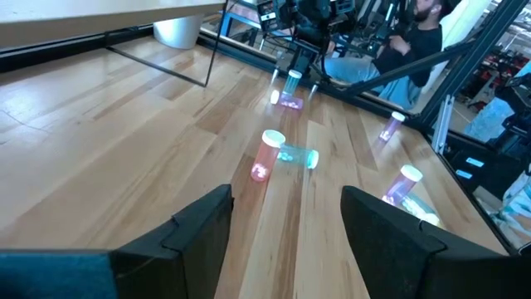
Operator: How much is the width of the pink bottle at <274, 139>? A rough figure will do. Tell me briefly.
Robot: I'd put it at 2 cm.
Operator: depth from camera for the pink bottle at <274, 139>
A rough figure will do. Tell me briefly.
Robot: It's roughly 30 cm from the lens.
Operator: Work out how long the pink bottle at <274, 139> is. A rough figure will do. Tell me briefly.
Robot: 7 cm.
